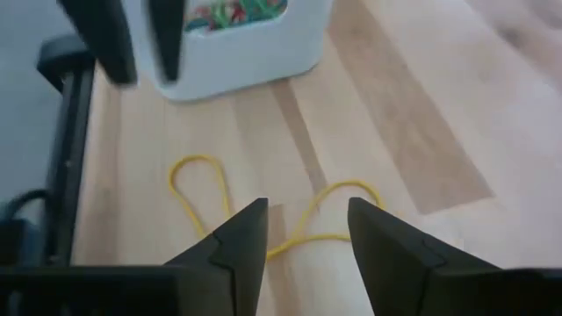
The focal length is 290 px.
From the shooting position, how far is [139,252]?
151 millimetres

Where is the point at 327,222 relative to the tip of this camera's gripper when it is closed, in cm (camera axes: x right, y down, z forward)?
(1.5, 1.6, 4.8)

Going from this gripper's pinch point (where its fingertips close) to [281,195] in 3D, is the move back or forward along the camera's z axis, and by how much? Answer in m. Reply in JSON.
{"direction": "forward", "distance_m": 0.056}

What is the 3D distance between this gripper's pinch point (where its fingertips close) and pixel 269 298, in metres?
0.060

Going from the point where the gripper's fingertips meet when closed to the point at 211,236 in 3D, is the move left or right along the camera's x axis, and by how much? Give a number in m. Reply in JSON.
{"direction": "left", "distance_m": 0.029}

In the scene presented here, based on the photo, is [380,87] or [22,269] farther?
[380,87]

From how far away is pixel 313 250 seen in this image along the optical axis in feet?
0.491

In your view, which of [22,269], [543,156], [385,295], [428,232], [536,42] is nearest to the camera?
[22,269]

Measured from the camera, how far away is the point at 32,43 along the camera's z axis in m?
0.241

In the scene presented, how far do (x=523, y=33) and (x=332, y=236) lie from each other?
23.5 cm

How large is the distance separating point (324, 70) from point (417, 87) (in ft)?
0.223

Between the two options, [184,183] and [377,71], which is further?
[377,71]

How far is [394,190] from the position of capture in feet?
0.542

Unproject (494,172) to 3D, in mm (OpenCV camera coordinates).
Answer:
(127, 7, 169)

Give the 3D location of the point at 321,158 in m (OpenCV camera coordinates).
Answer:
(0.025, -0.001, 0.177)

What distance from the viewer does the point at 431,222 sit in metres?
0.155

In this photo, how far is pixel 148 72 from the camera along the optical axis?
0.201m

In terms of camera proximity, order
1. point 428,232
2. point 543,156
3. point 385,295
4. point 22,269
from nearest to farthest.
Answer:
point 22,269 → point 385,295 → point 428,232 → point 543,156

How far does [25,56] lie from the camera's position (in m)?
0.233

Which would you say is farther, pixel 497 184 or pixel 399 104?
pixel 399 104

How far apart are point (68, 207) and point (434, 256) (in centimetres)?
18.8

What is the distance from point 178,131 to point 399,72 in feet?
0.540

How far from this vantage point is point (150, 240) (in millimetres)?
154

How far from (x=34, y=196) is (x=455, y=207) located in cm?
23.5

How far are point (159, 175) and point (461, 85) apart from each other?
0.216 meters

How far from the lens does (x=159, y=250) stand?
15.1 centimetres

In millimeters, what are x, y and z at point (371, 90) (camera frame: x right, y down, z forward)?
(64, -49, 204)
